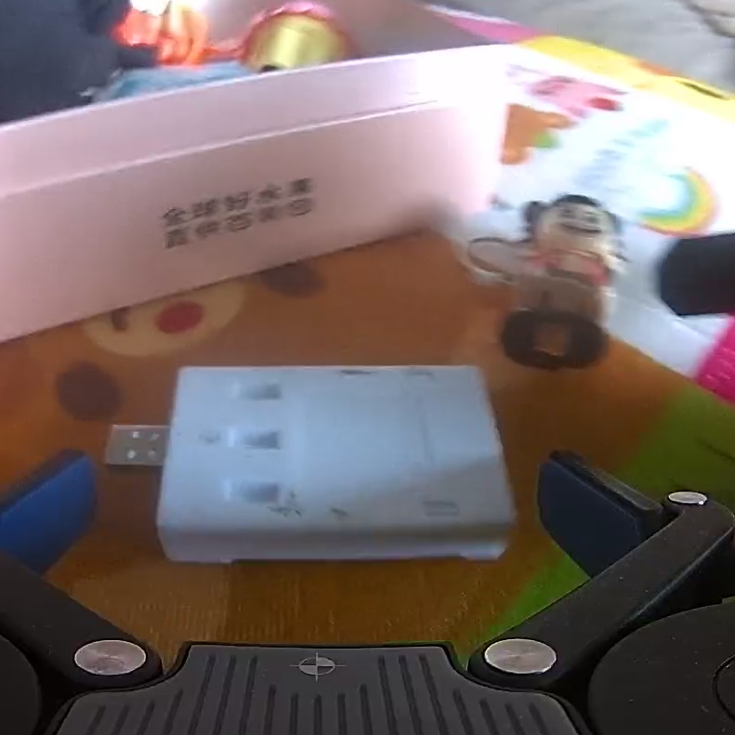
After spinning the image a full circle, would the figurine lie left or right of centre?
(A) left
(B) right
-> B
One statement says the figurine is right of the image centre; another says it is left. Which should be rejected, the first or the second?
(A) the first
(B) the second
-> B
